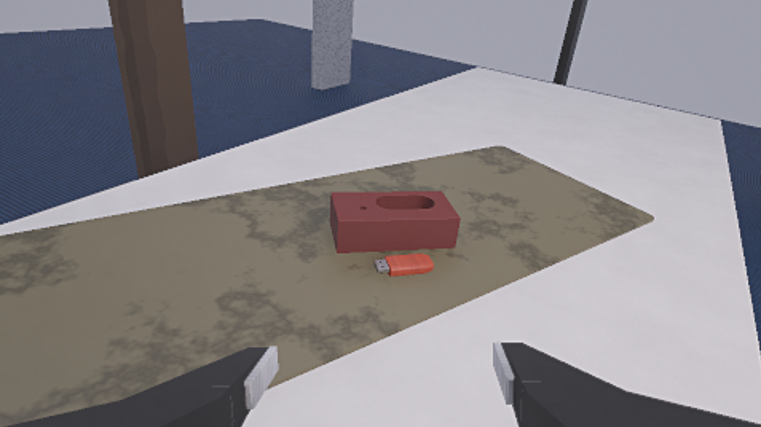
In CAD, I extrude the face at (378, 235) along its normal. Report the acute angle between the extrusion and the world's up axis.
90°
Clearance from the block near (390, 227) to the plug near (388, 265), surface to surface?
1.7 cm
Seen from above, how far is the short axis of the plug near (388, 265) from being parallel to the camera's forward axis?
14°
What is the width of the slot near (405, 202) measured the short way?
2.6 cm
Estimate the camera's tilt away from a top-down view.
62°
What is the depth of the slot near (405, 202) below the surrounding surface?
1.3 cm
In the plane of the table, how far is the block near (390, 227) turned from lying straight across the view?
11°
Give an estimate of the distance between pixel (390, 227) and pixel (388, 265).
3.6 cm
